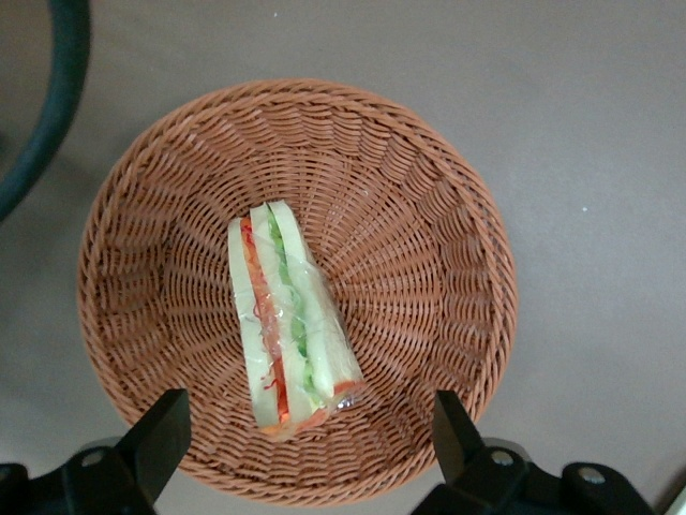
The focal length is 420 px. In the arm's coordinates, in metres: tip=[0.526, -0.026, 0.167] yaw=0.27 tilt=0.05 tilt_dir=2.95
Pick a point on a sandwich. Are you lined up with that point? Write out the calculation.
Sandwich: at (284, 322)
Where the gripper would land: (330, 335)
Offset right in the image ≈ -0.026 m
Offset up in the image ≈ 0.008 m
Image right, in the arm's axes = (cos(yaw), sin(yaw)) = (cos(0.27), sin(0.27)) = (0.964, 0.267)
Image up, in the arm's axes = (-sin(yaw), cos(yaw)) = (-0.267, 0.964)
Move = offset right × image right + offset up × image up = -0.026 × (0.964, 0.267) + 0.008 × (-0.267, 0.964) = (-0.027, 0.001) m
Target = tip + move = (0.526, -0.026) + (-0.027, 0.001) = (0.499, -0.025) m
Length of the move = √((-0.027)² + 0.001²) = 0.027 m
Lined up (within 0.02 m)? 0.027 ≥ 0.02, so no
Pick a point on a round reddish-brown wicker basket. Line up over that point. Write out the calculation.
Round reddish-brown wicker basket: at (429, 215)
Where the gripper would land: (330, 335)
Offset right in the image ≈ 0.066 m
Offset up in the image ≈ 0.066 m
Image right, in the arm's axes = (cos(yaw), sin(yaw)) = (cos(0.27), sin(0.27)) = (0.964, 0.267)
Image up, in the arm's axes = (-sin(yaw), cos(yaw)) = (-0.267, 0.964)
Move = offset right × image right + offset up × image up = 0.066 × (0.964, 0.267) + 0.066 × (-0.267, 0.964) = (0.046, 0.081) m
Target = tip + move = (0.526, -0.026) + (0.046, 0.081) = (0.572, 0.055) m
Length of the move = √(0.046² + 0.081²) = 0.093 m
Lined up before the move (within 0.02 m)? 0.093 ≥ 0.02, so no
